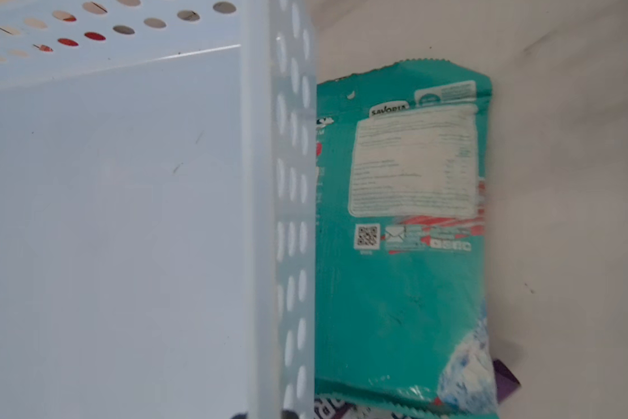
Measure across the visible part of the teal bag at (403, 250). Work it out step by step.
True size ~ 17.1 cm
Edge pixels: (398, 63), (408, 414)
Apparent size = sqrt((408 - 398)**2 + (414 - 63)**2) = 351 px
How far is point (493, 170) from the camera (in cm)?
18.6
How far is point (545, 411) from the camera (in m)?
0.164
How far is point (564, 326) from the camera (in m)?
0.163
